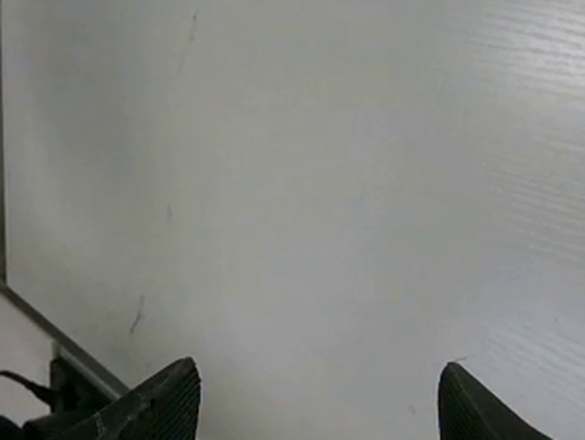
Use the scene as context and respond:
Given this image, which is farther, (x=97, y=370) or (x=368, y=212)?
(x=97, y=370)

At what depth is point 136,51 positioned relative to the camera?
55.0 centimetres

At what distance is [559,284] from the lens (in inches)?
12.16

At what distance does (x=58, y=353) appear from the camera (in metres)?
0.706

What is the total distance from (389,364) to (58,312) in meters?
0.424

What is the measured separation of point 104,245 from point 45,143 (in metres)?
0.128

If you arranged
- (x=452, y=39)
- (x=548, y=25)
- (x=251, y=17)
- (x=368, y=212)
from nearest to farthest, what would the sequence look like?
1. (x=548, y=25)
2. (x=452, y=39)
3. (x=368, y=212)
4. (x=251, y=17)

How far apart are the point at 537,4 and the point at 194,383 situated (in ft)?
0.776

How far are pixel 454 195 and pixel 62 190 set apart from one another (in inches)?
16.88

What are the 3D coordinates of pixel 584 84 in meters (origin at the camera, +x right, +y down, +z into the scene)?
(0.119, -0.055, 0.294)

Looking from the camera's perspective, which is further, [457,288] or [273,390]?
[273,390]

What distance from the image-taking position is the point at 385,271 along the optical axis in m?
0.386

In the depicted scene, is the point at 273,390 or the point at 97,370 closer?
the point at 273,390

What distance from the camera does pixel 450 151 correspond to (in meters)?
0.347

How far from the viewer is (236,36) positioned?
18.11 inches

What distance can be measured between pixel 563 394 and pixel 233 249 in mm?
244

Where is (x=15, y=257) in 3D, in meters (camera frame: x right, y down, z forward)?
(-0.286, 0.040, 0.776)

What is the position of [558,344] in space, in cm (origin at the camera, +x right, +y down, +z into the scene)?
(11.8, 5.5, 31.2)

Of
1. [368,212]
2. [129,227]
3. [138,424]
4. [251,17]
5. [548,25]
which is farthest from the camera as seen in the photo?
[129,227]

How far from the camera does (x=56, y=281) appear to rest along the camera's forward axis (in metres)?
0.706

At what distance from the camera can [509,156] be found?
12.71 inches

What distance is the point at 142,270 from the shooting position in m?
0.582

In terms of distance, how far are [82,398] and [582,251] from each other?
0.509 metres
